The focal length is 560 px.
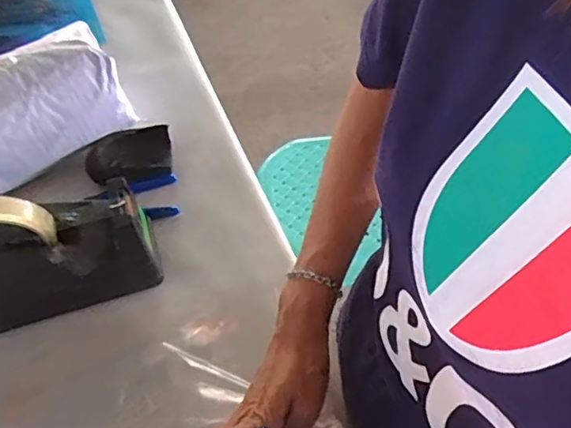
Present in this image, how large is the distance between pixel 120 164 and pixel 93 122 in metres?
0.052

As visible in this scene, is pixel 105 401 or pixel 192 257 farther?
pixel 192 257

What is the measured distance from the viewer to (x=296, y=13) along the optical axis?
196.1 centimetres

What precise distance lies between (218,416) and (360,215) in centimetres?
19.7

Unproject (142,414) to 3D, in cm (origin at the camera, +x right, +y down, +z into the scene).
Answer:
(-11.3, 16.1, 46.4)

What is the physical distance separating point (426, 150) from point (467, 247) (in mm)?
48

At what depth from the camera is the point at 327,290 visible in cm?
42.6

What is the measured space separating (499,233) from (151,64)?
566 millimetres

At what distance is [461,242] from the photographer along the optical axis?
251 mm

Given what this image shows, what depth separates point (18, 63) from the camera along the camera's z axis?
0.549 metres

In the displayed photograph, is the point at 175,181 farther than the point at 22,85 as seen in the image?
Yes

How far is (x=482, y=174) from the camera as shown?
0.236m

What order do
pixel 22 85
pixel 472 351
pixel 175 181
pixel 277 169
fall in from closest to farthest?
pixel 472 351 < pixel 22 85 < pixel 175 181 < pixel 277 169

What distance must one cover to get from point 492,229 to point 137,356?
35.6 cm

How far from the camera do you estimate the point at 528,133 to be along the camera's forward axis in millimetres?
216

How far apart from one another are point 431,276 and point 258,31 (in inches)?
69.83

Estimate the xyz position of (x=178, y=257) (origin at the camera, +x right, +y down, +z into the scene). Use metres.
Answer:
(-0.101, 0.041, 0.546)

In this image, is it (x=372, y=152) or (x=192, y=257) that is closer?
(x=372, y=152)

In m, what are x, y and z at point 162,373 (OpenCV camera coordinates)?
(-0.102, 0.134, 0.485)

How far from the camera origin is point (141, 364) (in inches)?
19.36

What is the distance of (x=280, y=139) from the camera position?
1.731m

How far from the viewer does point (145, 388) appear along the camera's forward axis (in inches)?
18.76

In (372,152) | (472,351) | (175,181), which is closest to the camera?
(472,351)
